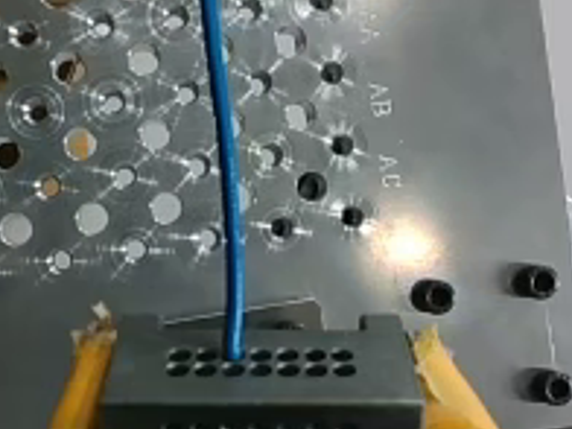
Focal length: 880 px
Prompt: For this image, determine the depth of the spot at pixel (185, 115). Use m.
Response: 0.23

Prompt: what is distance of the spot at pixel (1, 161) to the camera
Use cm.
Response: 23

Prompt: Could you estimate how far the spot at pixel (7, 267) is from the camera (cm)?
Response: 23

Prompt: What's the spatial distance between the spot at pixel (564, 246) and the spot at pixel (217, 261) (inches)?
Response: 4

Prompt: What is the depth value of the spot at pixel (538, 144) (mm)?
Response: 253

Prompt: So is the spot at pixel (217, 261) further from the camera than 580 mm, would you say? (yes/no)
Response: no

